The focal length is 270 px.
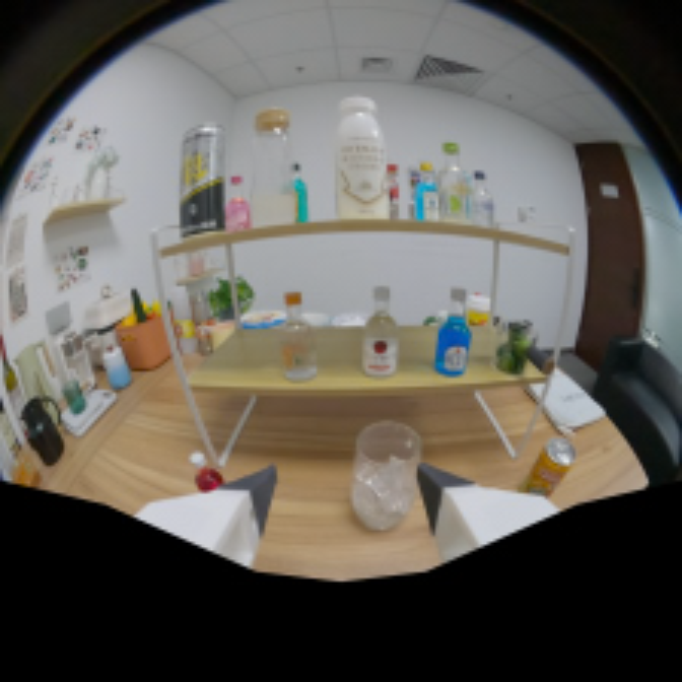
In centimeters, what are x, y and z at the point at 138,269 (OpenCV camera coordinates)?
(-95.8, -34.8, 94.6)

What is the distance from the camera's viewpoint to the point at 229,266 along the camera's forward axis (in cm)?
42.8

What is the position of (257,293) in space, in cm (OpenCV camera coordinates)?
(-69.1, -40.5, 209.5)

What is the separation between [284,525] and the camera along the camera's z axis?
270 millimetres

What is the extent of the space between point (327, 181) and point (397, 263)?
844 millimetres

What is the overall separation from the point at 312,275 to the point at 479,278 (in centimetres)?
138.6

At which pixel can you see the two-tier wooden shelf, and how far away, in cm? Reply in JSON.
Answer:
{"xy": [366, 226], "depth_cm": 21.7}

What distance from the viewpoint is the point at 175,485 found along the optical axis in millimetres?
306

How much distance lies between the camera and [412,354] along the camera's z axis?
351 millimetres

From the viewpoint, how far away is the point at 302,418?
18.86 inches

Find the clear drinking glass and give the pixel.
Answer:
(385, 476)

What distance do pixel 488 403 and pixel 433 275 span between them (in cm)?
170.3

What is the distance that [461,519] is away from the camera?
0.07 meters

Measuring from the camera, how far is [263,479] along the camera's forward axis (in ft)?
0.37

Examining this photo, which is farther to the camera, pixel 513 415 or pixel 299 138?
pixel 299 138

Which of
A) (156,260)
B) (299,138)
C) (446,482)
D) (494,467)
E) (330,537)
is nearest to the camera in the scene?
(446,482)

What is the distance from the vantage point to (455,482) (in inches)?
3.85

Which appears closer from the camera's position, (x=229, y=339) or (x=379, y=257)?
(x=229, y=339)

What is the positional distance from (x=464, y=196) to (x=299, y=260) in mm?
1895

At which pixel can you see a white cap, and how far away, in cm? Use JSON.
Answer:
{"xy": [199, 458], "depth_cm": 25.5}
